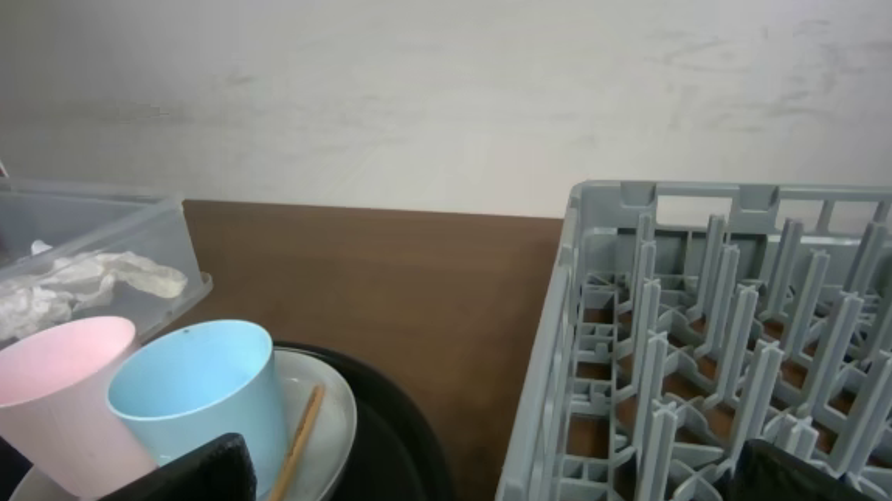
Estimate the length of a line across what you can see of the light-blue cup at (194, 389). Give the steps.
Real span ≈ 8.4 cm
Endpoints: (122, 367), (284, 418)
Span in the image = √((284 − 122)² + (418 − 367)²) = 170 px
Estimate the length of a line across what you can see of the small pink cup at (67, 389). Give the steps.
Real span ≈ 9.9 cm
Endpoints: (58, 326), (83, 496)
Span in the image = √((83 − 58)² + (496 − 326)²) = 172 px
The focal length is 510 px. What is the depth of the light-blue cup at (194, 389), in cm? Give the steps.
Distance = focal length × real span / span in the image = 510 × 8.4 / 170 = 25.2 cm
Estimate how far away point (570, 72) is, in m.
0.544
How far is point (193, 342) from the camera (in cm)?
28.1
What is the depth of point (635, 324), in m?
0.361
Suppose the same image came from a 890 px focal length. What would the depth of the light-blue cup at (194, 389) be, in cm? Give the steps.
Distance = focal length × real span / span in the image = 890 × 8.4 / 170 = 44.0 cm
